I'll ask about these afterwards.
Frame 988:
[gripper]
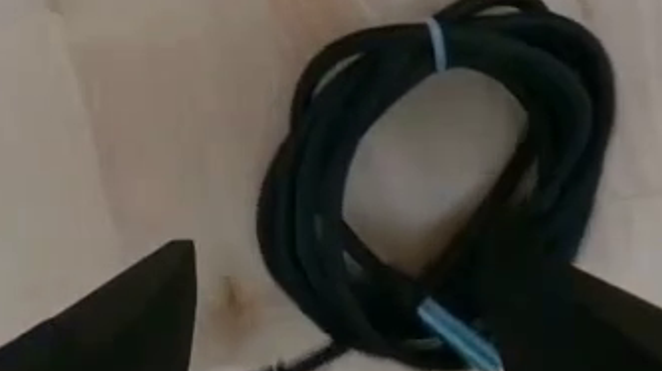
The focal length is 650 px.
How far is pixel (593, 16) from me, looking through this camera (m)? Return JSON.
{"answer_m": 0.148}
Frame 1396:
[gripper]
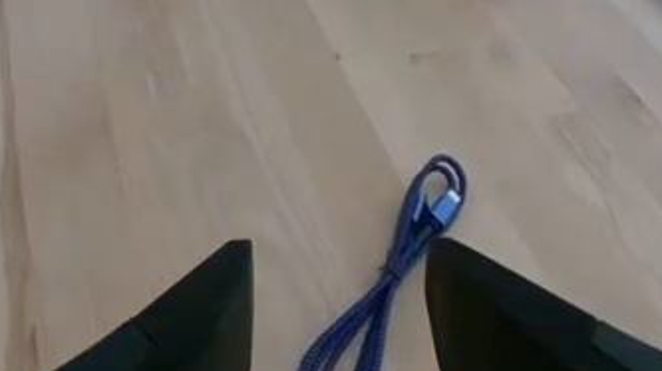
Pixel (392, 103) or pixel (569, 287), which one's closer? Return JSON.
{"answer": "pixel (569, 287)"}
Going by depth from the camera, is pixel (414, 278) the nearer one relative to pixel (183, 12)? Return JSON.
{"answer": true}
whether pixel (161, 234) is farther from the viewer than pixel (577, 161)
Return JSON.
{"answer": false}
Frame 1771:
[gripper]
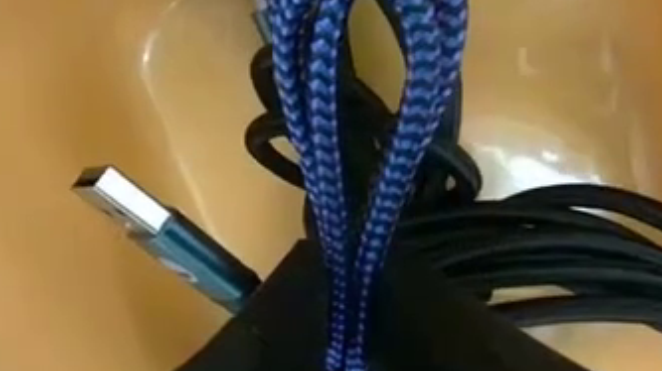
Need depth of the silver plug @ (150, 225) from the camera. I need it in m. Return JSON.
{"answer_m": 0.111}
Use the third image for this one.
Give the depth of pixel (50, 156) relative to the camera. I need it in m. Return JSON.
{"answer_m": 0.130}
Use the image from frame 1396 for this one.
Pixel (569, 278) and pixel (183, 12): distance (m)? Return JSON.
{"answer_m": 0.263}
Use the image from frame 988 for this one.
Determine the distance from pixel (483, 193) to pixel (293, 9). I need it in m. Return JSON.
{"answer_m": 0.064}
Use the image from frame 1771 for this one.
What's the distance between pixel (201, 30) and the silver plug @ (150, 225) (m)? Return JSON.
{"answer_m": 0.056}
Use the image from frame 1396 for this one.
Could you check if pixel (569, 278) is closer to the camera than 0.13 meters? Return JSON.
{"answer": false}
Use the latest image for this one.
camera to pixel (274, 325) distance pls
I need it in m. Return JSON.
{"answer_m": 0.074}
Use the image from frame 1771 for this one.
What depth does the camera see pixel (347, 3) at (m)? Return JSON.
{"answer_m": 0.080}
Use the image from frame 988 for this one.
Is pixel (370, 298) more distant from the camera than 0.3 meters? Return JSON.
{"answer": false}
